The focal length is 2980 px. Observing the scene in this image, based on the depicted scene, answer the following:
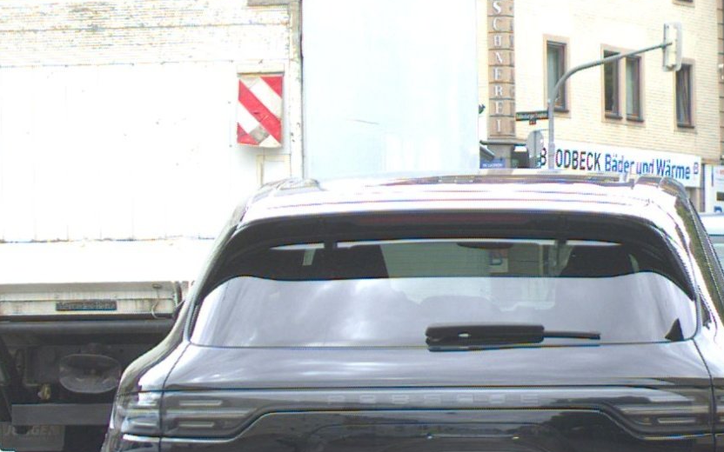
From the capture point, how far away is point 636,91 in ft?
248

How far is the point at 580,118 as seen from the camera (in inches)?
2740

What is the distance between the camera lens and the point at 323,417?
7.33m

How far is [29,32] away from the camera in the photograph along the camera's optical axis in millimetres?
16779

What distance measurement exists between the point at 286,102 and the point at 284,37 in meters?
0.36

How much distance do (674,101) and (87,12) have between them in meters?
57.7

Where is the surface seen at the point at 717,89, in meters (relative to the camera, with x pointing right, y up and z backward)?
(9.06, 3.45, -75.87)

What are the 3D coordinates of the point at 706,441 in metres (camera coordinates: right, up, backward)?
(0.86, -0.54, -7.43)

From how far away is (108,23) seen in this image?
16.7 m

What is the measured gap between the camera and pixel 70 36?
16.7 m

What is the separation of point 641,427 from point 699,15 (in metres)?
68.5

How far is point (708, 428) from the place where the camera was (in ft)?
24.4

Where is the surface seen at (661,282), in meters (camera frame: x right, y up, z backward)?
(0.76, -0.14, -7.50)

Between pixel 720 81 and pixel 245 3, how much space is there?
60.3 m

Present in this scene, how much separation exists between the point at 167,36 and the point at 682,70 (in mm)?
58290

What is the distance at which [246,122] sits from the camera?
16.5 meters

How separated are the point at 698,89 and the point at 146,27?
59019mm

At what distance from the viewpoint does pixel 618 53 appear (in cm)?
7124
